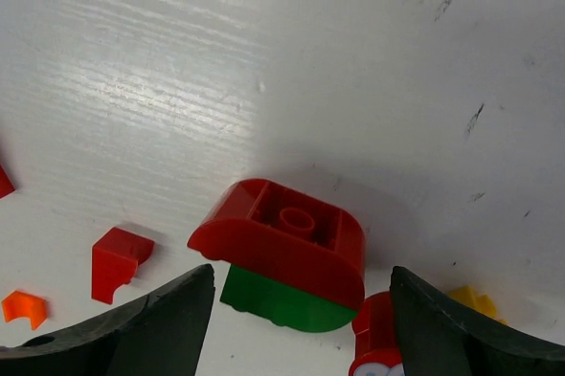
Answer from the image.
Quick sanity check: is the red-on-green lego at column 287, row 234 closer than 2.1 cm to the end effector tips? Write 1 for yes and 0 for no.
0
